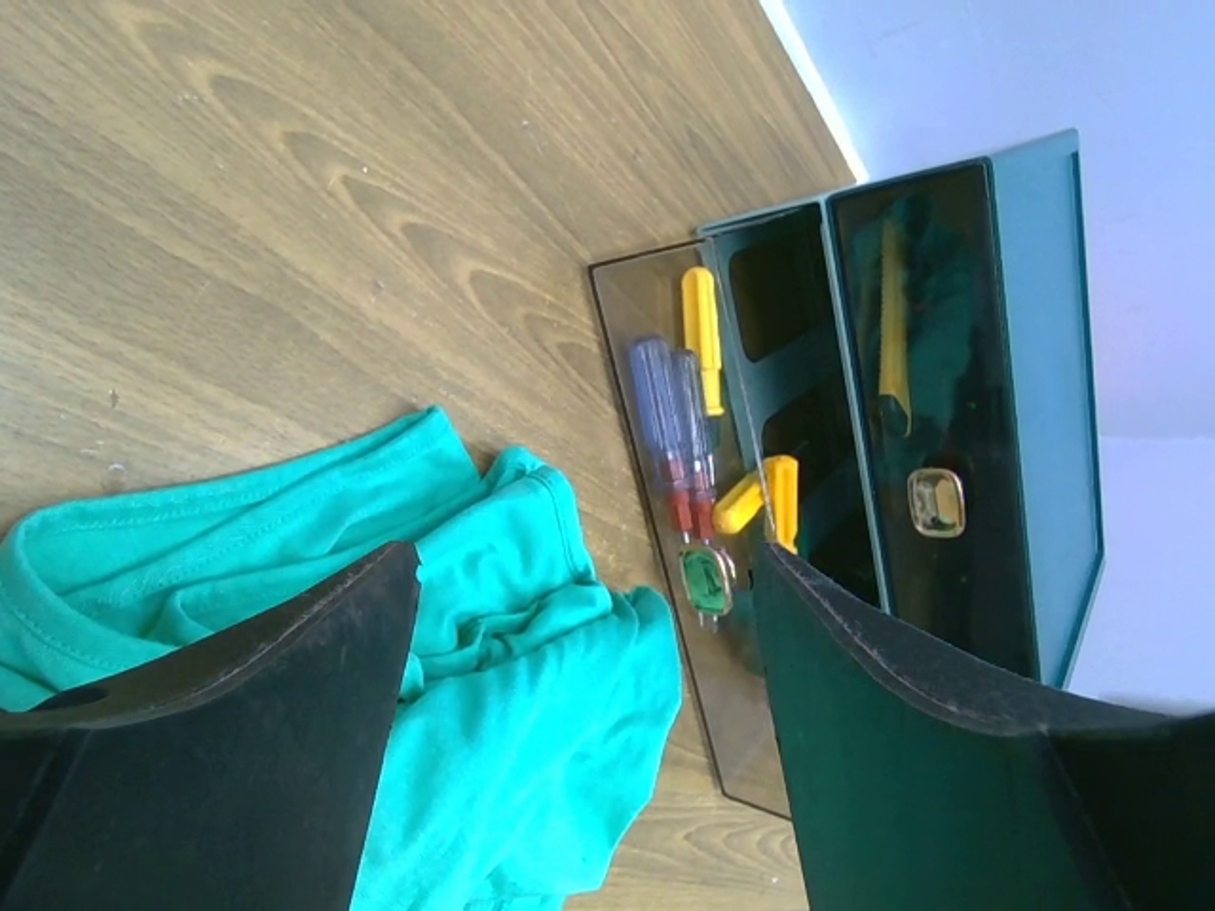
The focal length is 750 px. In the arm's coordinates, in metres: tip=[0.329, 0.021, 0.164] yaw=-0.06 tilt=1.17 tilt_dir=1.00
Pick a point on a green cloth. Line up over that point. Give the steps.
Green cloth: at (538, 710)
Going straight down, the gripper lands at: (262, 538)
Offset right in the image ≈ 0.075 m
Offset up in the image ≈ -0.062 m
Image right, in the arm's axes = (cos(yaw), sin(yaw)) = (cos(-0.06), sin(-0.06)) = (0.998, -0.060)
Image up, in the arm's axes = (-sin(yaw), cos(yaw)) = (0.060, 0.998)
Move = offset right * image right + offset up * image up = 0.075 * (0.998, -0.060) + (-0.062) * (0.060, 0.998) = (0.071, -0.066) m
Goal = tip + move = (0.329, 0.021) + (0.071, -0.066) = (0.400, -0.045) m
Length of the move = sqrt(0.071^2 + (-0.066)^2) = 0.097 m
Already lined up (within 0.02 m)? 0.097 >= 0.02, so no
